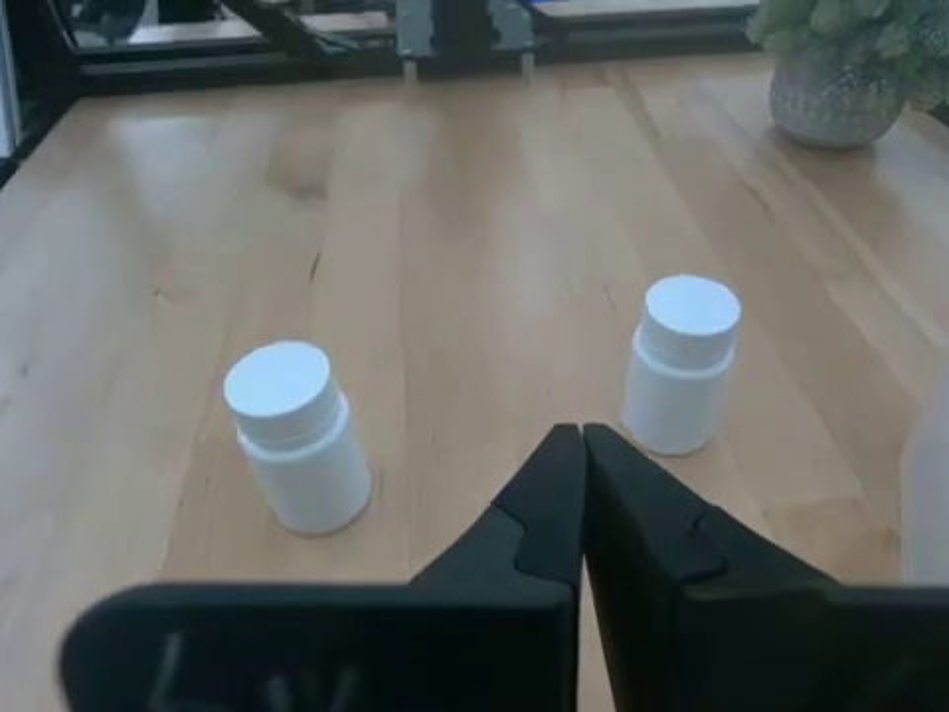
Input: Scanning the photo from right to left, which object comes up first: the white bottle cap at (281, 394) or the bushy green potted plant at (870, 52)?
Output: The bushy green potted plant.
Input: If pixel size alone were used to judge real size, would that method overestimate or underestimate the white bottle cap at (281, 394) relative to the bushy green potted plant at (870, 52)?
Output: Overestimate.
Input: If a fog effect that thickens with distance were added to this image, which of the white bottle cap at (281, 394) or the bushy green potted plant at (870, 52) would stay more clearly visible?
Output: The white bottle cap.
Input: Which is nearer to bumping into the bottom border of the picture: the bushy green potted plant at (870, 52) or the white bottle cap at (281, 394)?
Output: The white bottle cap.
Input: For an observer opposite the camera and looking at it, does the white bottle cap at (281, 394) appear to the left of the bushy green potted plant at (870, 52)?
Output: No.
